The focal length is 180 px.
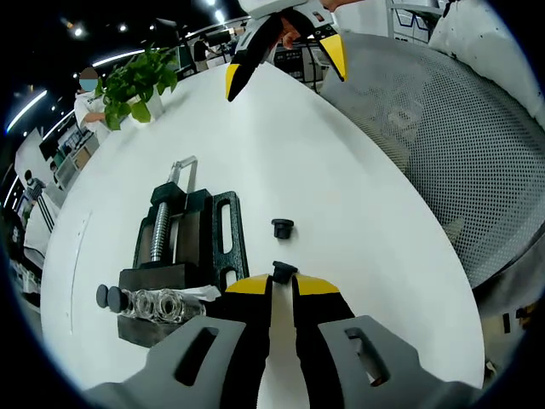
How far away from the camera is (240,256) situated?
14.0 cm

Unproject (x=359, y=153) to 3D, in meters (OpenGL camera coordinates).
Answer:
(0.099, 0.057, -0.207)

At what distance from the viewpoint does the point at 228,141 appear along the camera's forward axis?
0.27 m

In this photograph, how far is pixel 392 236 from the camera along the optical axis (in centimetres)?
13.5

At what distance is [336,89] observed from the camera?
0.30 meters

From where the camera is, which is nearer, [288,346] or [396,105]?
[288,346]

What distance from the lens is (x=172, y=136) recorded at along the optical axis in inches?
13.48

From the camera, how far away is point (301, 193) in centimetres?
18.1

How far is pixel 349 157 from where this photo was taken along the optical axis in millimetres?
205

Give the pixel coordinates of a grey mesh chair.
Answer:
(443,128)

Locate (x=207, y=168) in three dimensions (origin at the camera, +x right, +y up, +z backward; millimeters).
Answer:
(-102, 43, -235)

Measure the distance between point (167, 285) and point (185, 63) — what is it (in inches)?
76.55

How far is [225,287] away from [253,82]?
0.60 m

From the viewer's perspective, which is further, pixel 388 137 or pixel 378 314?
pixel 388 137

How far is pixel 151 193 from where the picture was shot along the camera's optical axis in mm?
226

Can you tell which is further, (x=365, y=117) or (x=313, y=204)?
(x=365, y=117)

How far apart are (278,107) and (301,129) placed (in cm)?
10.6

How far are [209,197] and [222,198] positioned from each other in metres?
0.01
